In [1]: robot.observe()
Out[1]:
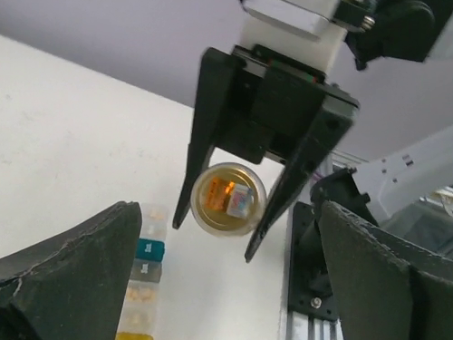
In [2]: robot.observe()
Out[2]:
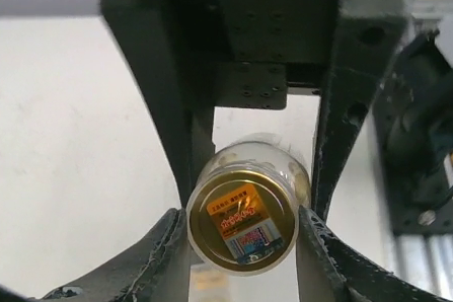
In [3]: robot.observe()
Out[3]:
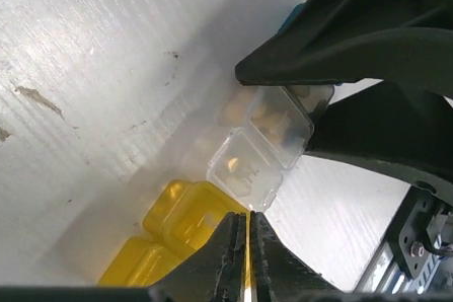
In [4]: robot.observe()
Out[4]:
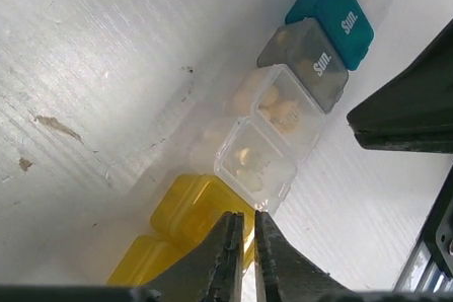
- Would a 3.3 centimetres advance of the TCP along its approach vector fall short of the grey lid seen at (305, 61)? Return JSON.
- {"estimate": true}
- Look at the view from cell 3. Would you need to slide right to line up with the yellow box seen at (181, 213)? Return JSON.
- {"estimate": false}
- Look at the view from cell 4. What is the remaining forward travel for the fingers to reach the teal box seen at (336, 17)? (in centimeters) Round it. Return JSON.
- {"estimate_cm": 9}
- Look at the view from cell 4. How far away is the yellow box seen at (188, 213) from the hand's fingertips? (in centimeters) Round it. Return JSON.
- {"estimate_cm": 2}
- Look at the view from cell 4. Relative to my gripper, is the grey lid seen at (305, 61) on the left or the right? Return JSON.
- {"estimate": "right"}
